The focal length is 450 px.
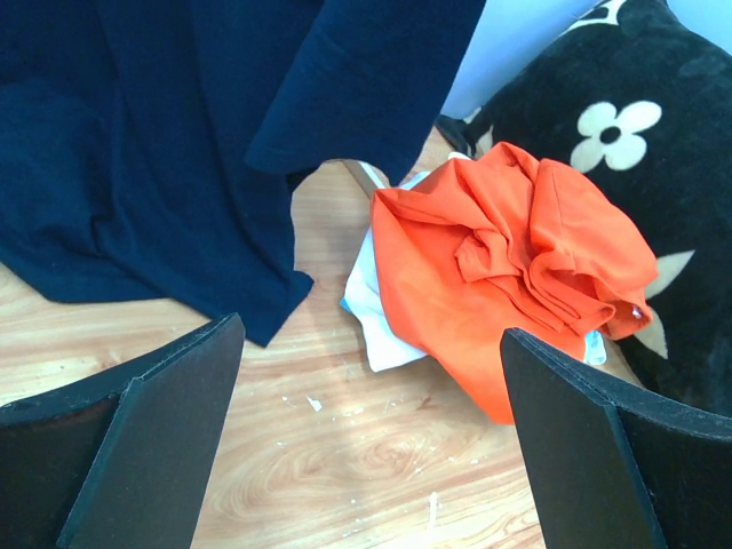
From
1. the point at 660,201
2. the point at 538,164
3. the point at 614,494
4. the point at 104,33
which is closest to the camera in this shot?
the point at 614,494

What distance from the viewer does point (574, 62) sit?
0.645 metres

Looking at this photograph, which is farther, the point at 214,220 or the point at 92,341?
the point at 214,220

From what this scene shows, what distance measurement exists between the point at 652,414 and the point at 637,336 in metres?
0.588

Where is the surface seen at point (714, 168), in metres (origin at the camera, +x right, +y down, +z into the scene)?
(0.394, -0.127, 0.509)

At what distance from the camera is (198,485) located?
11.6cm

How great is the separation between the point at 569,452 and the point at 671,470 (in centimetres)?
3.5

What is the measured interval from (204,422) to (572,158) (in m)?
0.625

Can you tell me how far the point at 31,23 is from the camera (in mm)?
361

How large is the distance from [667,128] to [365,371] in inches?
18.67

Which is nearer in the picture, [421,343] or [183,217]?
[421,343]

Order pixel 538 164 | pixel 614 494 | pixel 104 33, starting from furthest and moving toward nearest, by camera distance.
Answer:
pixel 538 164 > pixel 104 33 > pixel 614 494

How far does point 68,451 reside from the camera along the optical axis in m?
0.066

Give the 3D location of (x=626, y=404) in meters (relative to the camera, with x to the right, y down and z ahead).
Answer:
(0.047, 0.023, 0.082)

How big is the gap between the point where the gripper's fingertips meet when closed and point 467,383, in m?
0.241

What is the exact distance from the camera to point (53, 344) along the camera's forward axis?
344mm

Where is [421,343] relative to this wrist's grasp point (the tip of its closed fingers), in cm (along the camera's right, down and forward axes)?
(4.1, 3.5, 22.0)

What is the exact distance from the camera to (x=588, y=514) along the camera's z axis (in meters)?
0.089

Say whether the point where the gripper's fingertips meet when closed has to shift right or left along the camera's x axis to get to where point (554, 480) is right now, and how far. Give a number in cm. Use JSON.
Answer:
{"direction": "right", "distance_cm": 4.4}

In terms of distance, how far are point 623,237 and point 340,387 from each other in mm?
307

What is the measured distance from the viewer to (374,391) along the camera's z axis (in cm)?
43.6

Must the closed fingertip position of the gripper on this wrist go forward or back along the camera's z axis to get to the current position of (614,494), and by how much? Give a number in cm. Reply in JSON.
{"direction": "back", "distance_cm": 7.0}

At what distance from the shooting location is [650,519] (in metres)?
0.070

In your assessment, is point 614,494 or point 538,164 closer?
point 614,494

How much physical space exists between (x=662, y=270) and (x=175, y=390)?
586 mm

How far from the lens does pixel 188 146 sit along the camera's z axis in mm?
375

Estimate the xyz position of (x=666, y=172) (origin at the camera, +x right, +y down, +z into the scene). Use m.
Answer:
(0.355, -0.129, 0.535)
